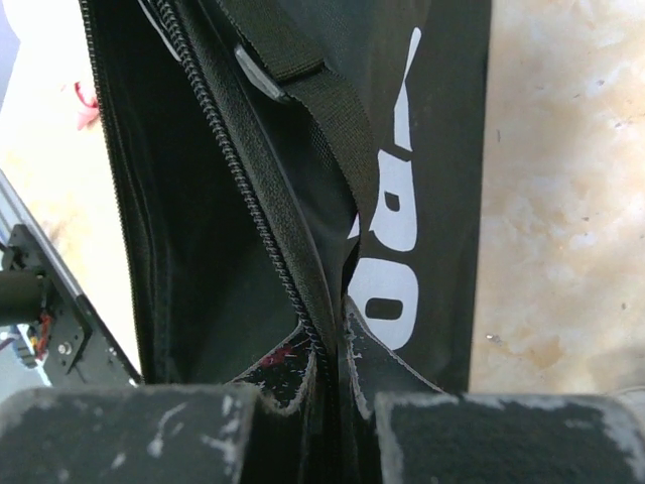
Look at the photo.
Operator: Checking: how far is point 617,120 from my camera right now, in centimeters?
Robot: 21.5 centimeters.
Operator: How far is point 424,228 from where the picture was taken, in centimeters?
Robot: 22.4 centimeters.
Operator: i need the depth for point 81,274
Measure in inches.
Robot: 19.6 inches.
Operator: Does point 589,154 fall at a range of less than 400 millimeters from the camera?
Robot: Yes.
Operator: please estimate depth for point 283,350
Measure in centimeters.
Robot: 9.6 centimeters.
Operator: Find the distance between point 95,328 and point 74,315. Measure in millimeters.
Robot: 31 millimeters.
